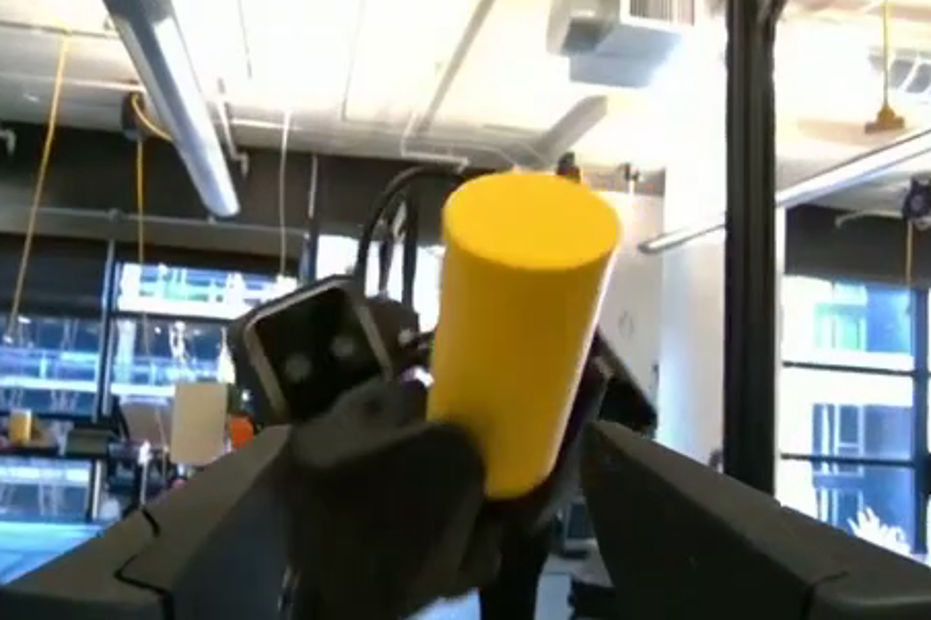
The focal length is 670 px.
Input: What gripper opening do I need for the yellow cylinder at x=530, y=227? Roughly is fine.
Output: 1 inch.
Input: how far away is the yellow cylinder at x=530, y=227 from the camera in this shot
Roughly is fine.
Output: 4 inches.
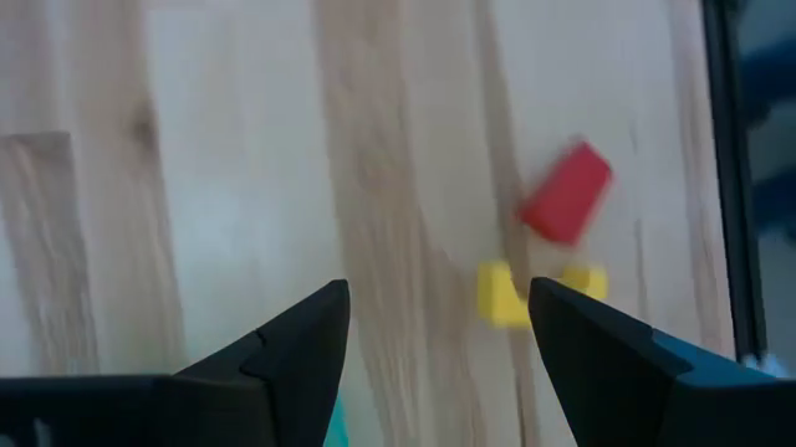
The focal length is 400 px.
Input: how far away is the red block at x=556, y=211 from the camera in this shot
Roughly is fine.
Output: 8 inches.
